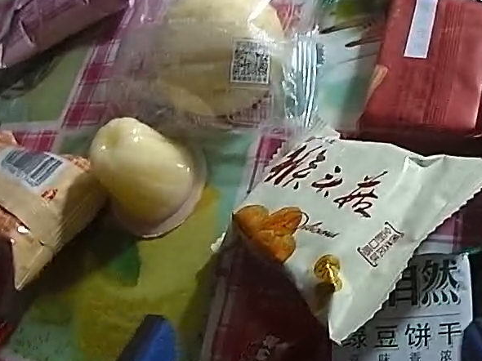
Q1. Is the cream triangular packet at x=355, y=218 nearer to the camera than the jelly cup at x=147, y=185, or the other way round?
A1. The cream triangular packet.

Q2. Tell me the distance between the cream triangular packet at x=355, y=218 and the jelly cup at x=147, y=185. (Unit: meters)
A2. Approximately 0.091 m.

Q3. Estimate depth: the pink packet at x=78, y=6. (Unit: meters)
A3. Approximately 0.250 m.

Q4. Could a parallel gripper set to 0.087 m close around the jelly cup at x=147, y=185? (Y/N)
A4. Y.

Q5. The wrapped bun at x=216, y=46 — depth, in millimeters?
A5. Approximately 184 mm.

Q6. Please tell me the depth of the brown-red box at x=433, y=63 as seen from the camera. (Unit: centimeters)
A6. Approximately 16.8 cm.

